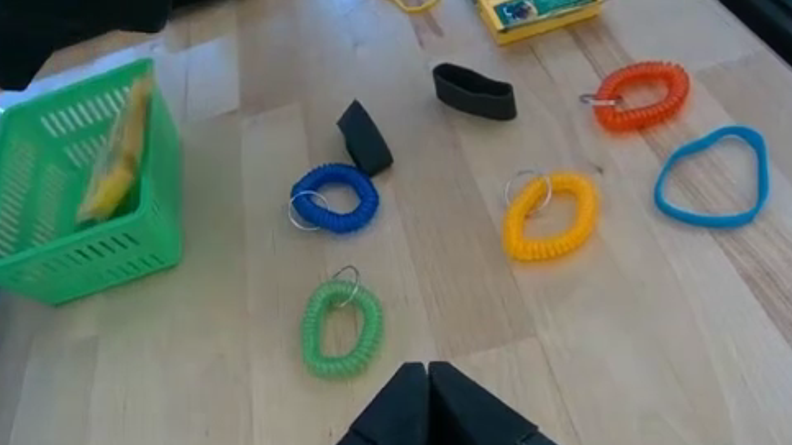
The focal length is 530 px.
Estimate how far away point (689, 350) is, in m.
0.23
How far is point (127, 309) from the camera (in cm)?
31.5
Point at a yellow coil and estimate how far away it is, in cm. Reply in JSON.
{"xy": [527, 250], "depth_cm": 26.4}
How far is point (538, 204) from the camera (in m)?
0.28
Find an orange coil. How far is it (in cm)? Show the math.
Position in the image: (633, 119)
Edge pixels: (594, 111), (689, 79)
Size in the image = √((689 - 594)² + (111 - 79)²) = 100 px
Physical size ≈ 5.4 cm
Distance from the camera = focal length × physical size / size in the image = 530 × 5.4 / 100 = 28.6 cm
